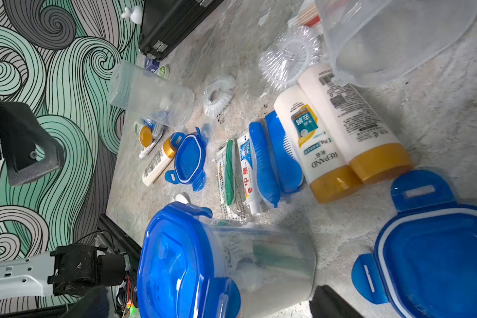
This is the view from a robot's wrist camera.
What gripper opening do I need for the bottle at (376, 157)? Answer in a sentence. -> That'd be about 41 mm.
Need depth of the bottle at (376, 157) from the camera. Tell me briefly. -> Roughly 177 mm.
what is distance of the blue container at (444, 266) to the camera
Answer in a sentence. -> The depth is 153 mm.
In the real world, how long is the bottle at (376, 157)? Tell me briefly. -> around 122 mm
